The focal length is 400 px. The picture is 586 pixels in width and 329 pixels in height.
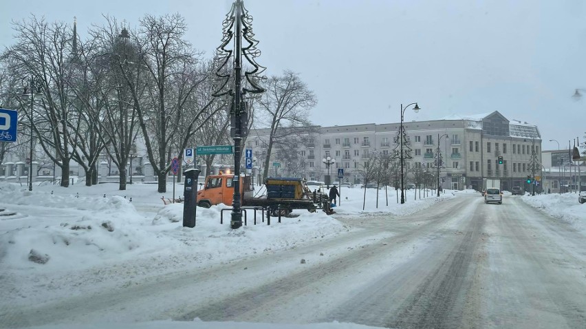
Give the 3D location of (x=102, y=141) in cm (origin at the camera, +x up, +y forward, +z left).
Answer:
(180, 3147, 1489)

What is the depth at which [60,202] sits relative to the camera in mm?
23203

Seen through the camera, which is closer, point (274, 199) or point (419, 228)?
point (419, 228)

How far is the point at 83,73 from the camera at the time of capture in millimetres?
30438

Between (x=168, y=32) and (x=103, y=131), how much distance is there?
43.6ft

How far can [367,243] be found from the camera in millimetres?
11312

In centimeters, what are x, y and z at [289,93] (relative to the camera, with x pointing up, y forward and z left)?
(794, 4525, 43)

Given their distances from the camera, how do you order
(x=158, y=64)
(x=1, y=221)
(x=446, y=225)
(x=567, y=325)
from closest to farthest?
(x=567, y=325) → (x=1, y=221) → (x=446, y=225) → (x=158, y=64)

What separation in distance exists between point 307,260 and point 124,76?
2351cm

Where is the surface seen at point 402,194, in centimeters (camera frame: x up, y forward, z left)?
(-250, 3362, -918)

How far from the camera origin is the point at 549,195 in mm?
47938

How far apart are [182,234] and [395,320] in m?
7.53

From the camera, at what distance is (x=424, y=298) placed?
19.6 ft

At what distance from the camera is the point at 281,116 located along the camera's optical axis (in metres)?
45.9

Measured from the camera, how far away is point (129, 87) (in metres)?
29.1

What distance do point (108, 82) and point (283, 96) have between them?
65.4ft

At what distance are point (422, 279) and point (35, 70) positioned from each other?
103 feet

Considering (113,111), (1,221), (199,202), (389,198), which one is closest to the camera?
(1,221)

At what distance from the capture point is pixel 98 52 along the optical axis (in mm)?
28000

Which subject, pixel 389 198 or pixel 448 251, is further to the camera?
pixel 389 198

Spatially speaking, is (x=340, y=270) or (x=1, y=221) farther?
(x=1, y=221)

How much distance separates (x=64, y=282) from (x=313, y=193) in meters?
15.6

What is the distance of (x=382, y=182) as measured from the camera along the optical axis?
127 ft
